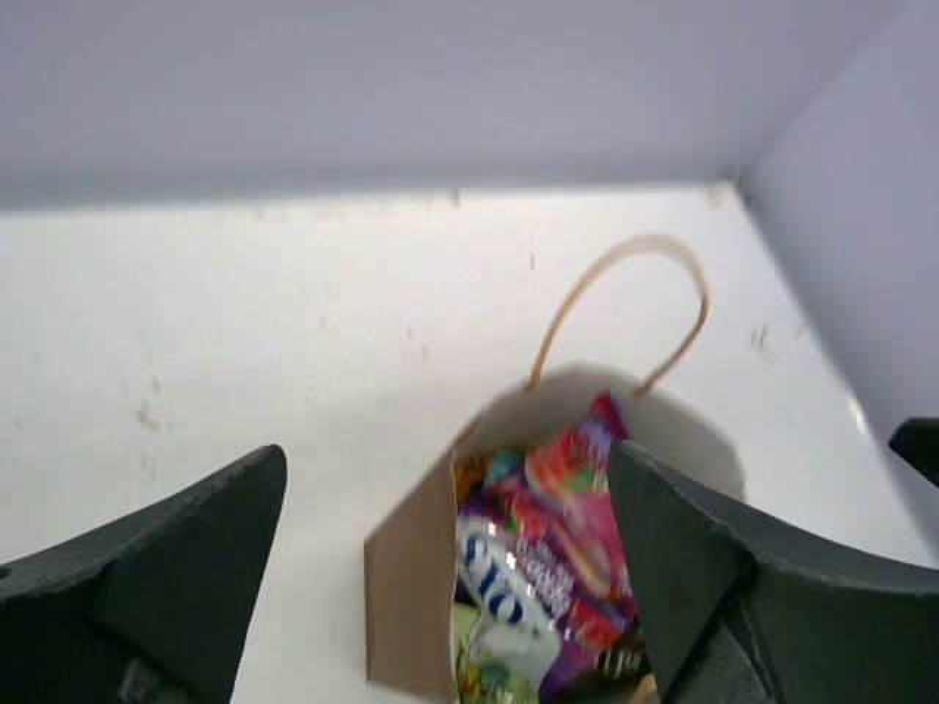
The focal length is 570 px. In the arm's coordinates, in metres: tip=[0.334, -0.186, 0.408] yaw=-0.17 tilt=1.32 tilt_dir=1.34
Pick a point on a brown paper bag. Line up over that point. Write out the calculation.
Brown paper bag: pixel (413, 549)
Going straight down, the gripper lands at: (355, 588)
Offset right in the picture ≈ 0.024 m
Offset up in the picture ≈ 0.009 m
Picture right, in the arm's axes = (cos(yaw), sin(yaw)) = (cos(-0.17), sin(-0.17)) = (0.986, -0.169)
Picture up, in the arm's axes = (-sin(yaw), cos(yaw)) = (0.169, 0.986)
Move = offset right * picture right + offset up * picture up = 0.024 * (0.986, -0.169) + 0.009 * (0.169, 0.986) = (0.025, 0.005) m
New position = tip + move = (0.334, -0.186) + (0.025, 0.005) = (0.359, -0.181) m
Distance to move = sqrt(0.025^2 + 0.005^2) = 0.025 m
Lined up already (within 0.02 m)? 0.025 >= 0.02, so no
